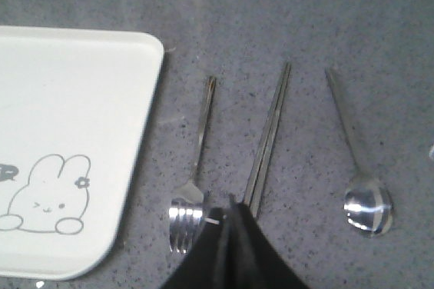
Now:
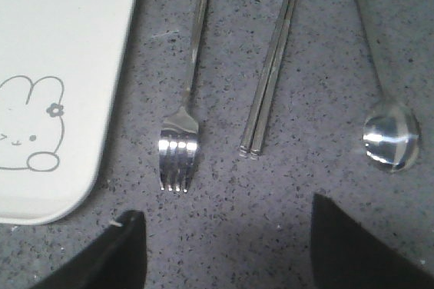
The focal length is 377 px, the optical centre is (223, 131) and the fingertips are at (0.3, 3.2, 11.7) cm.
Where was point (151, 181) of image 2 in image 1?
[162, 243]
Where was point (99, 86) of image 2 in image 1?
[120, 162]
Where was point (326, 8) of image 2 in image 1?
[310, 101]
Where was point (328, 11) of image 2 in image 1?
[311, 104]
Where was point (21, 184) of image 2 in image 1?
[49, 245]
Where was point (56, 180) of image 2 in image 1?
[79, 241]
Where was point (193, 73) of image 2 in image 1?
[200, 152]
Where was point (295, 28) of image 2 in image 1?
[284, 116]
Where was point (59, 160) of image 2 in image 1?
[83, 224]
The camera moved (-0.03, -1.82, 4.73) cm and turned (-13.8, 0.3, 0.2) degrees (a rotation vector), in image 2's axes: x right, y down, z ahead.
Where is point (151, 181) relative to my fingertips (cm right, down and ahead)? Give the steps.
In image 1: (162, 243)
Lens distortion: small
Corrected for the turn = (162, 243) rotated by (13.8, -0.3, -0.2) degrees = (163, 149)
Disparity in y = 149 − 181 = -32 px
Pixels from centre = 149 − 131 = 18 px
Depth = (focal length × move down − pixels from centre × move ahead) / disparity = (377 × (-1.82) − 18 × 4.73) / (-32) = (-686.14 − 85.14) / (-32) = -771.28 / (-32) = 24.1 cm
Right of the camera = (x − centre x) × depth / focal length = (151 − 223) × 24.1 / 377 = -4.6 cm
Down from the camera = (y − centre y) × depth / focal length = (181 − 131) × 24.1 / 377 = 3.2 cm
From the fingertips = (right, down, depth) − fingertips = (-4.6, 3.2, 24.1) − (0.3, 3.2, 11.7) = (-4.9, 0.0, 12.4) cm
Between the fingers? no
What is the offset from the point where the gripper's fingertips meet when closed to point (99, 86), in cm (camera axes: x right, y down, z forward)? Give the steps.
In image 1: (120, 162)
Lens distortion: small
Corrected for the turn = (120, 162) rotated by (13.8, -0.3, -0.2) degrees = (117, 71)
Disparity in x = 117 − 99 = 18 px
Pixels from centre = 117 − 223 = -106 px
Depth = (focal length × move right − pixels from centre × move ahead) / disparity = (377 × (-0.03) − (-106) × 4.73) / 18 = (-11.31 − (-501.38)) / 18 = 490.07 / 18 = 27.2 cm
Right of the camera = (x − centre x) × depth / focal length = (99 − 223) × 27.2 / 377 = -8.9 cm
Down from the camera = (y − centre y) × depth / focal length = (86 − 131) × 27.2 / 377 = -3.2 cm
From the fingertips = (right, down, depth) − fingertips = (-8.9, -3.2, 27.2) − (0.3, 3.2, 11.7) = (-9.2, -6.4, 15.5) cm
Between the fingers? no
